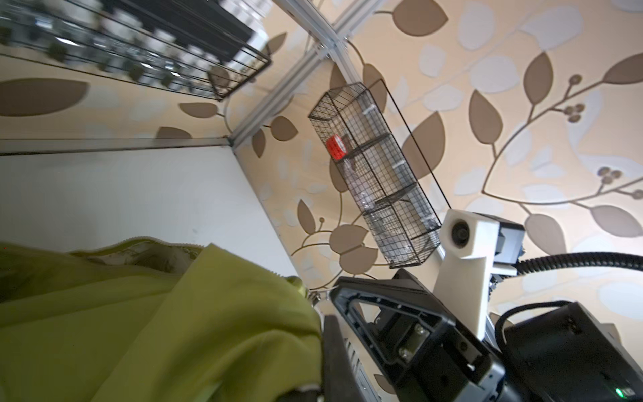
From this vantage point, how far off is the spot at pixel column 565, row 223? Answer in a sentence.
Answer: The spot at pixel column 565, row 223 sits 0.460 meters from the camera.
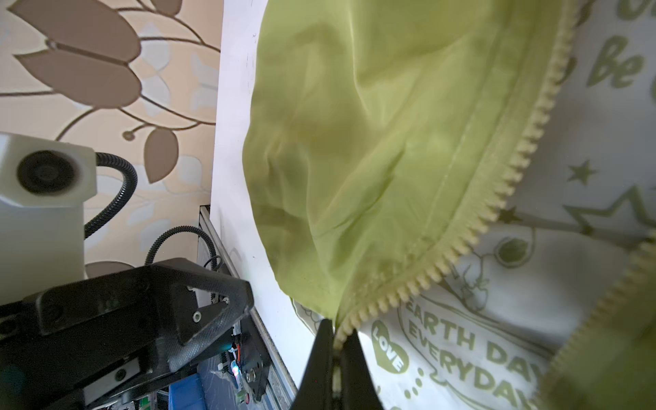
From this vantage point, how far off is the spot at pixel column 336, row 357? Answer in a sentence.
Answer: The spot at pixel column 336, row 357 sits 0.072 meters from the camera.
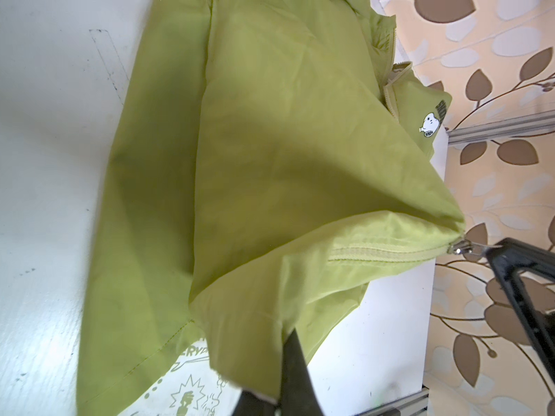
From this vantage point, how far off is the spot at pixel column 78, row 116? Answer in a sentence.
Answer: The spot at pixel column 78, row 116 sits 0.167 meters from the camera.
